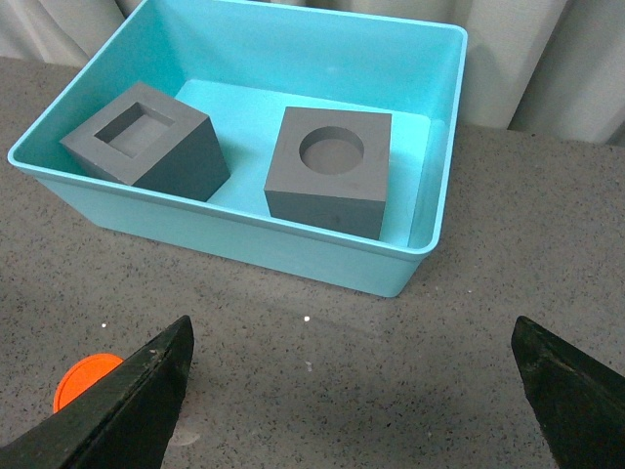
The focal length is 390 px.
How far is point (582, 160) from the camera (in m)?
0.390
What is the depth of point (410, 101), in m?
0.417
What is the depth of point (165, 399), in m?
0.084
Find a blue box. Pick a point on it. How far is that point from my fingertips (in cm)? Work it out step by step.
Where the fingertips would meet: at (343, 326), depth ≈ 10.0 cm
Blue box: at (239, 61), depth ≈ 43.7 cm
Forward = object depth − fingertip depth = 43.7 − 10.0 = 33.7 cm
Right of the fingertips ≈ -9.1 cm
Down from the fingertips ≈ -22.4 cm
Distance = √(forward² + right² + down²) = √(33.7² + (-9.1)² + (-22.4)²) = 41.5 cm
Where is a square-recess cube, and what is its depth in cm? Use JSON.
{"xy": [146, 141], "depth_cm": 33.5}
